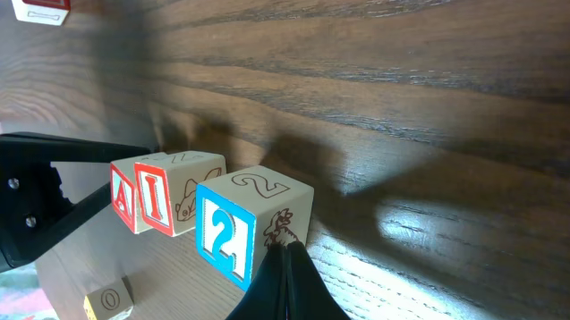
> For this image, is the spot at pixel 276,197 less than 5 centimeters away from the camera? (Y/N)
N
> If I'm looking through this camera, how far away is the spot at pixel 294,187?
about 10.2 centimeters
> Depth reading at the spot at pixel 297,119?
about 10.4 centimeters
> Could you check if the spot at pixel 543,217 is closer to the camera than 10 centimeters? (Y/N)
Y
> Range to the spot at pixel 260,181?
about 10.3 centimeters
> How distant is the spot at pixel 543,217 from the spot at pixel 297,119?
about 7.2 centimeters
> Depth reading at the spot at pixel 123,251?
about 25.6 centimeters
